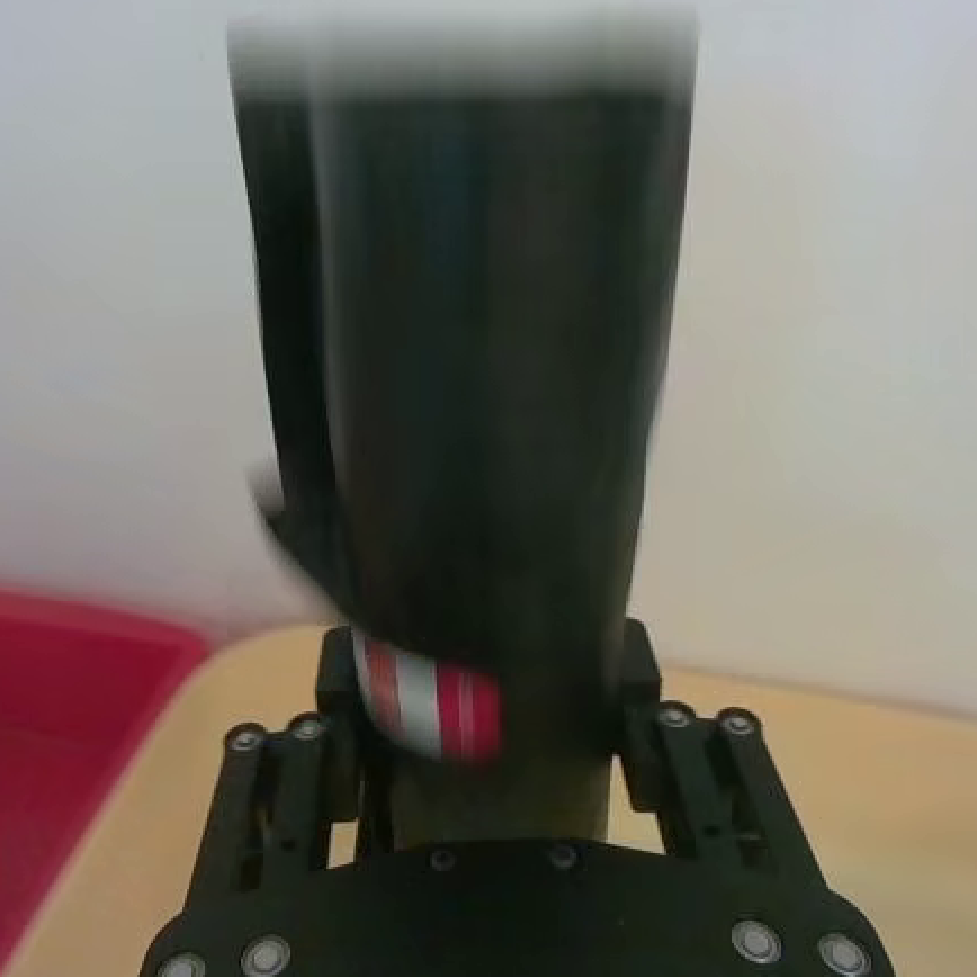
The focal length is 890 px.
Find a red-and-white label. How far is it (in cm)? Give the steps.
Position in the image: (435, 710)
Endpoints: (361, 683), (497, 729)
Size in the image = √((497 − 361)² + (729 − 683)²) = 144 px
True size ≈ 2.4 cm
Distance from the camera = focal length × true size / size in the image = 890 × 2.4 / 144 = 14.8 cm
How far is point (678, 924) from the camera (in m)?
0.10
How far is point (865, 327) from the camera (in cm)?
29.1
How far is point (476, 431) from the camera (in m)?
0.11
